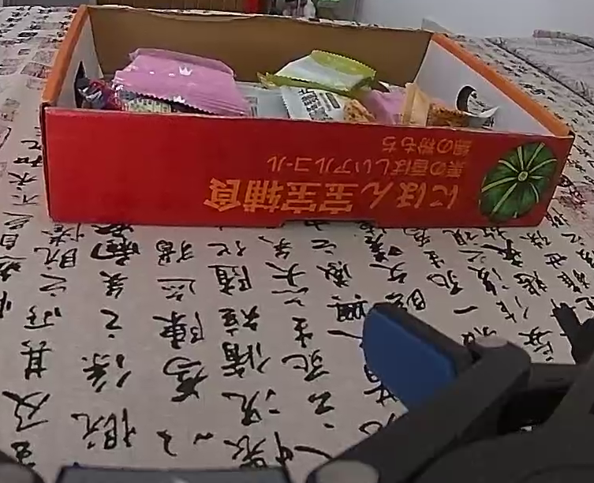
From the lens, the red snack box at (291, 182) is about 315 millimeters away.
In terms of distance to the camera, between the point at (200, 45) and the point at (234, 208) the larger belongs to the point at (200, 45).
The point at (438, 212) is at a depth of 356 millimeters.
From where the picture was taken, the point at (28, 317) is about 240 millimeters away.
As far as I can tell, the point at (358, 110) is 324 millimeters from the camera.
The z-distance from the camera to the point at (249, 184) is 310 millimeters.
The z-distance from the camera to the point at (353, 460) is 67 millimeters.
